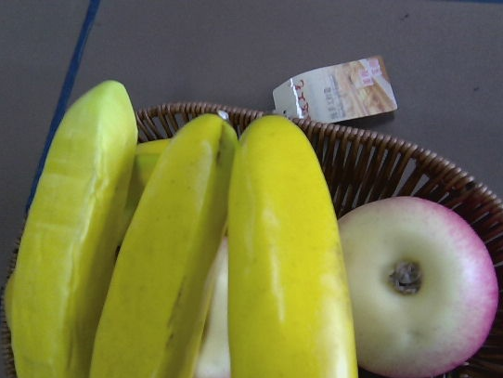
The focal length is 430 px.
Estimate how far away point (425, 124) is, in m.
0.257
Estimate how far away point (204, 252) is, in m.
0.176
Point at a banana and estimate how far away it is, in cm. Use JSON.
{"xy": [291, 334], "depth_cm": 10.9}
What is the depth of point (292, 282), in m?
0.114
